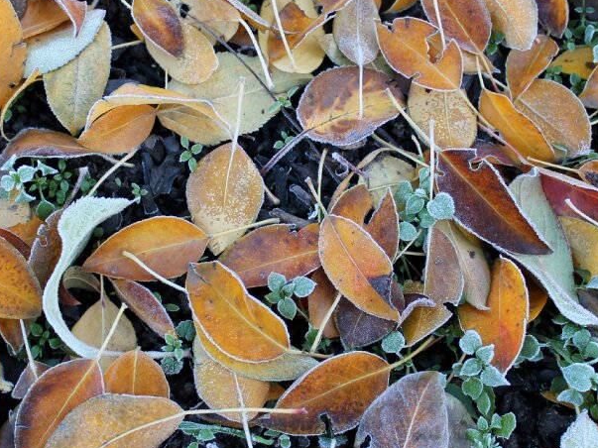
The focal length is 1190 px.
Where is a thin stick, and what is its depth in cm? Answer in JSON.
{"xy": [153, 273], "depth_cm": 47.4}
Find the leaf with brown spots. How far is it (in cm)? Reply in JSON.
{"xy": [331, 394], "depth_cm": 46.6}
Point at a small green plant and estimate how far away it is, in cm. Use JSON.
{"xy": [419, 208], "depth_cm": 48.9}
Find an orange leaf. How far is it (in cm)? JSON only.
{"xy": [150, 249], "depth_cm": 47.9}
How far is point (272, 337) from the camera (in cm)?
46.9
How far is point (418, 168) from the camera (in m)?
0.507
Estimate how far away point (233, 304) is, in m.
0.468
